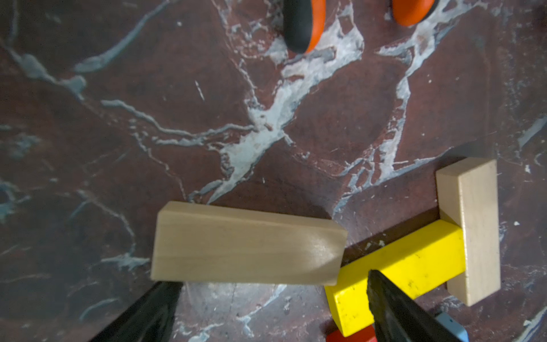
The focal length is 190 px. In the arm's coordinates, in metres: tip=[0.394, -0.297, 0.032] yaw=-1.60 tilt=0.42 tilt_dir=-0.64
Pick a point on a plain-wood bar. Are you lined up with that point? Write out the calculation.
Plain-wood bar: at (248, 245)
Going straight down, the gripper lands at: (273, 279)
Error right in the image ≈ -0.013 m
Error up in the image ≈ 0.019 m
Image right, in the arm's axes = (cos(yaw), sin(yaw)) = (cos(-1.60), sin(-1.60)) = (-0.029, -1.000)
Image up, in the arm's axes = (-sin(yaw), cos(yaw)) = (1.000, -0.029)
Move = error right × image right + error up × image up = -0.013 × (-0.029, -1.000) + 0.019 × (1.000, -0.029) = (0.019, 0.012) m
Target = tip + move = (0.394, -0.297) + (0.019, 0.012) = (0.413, -0.285) m
Length of the move = √(0.019² + 0.012²) = 0.022 m
Lined up (within 0.02 m)? 0.022 ≥ 0.02, so no
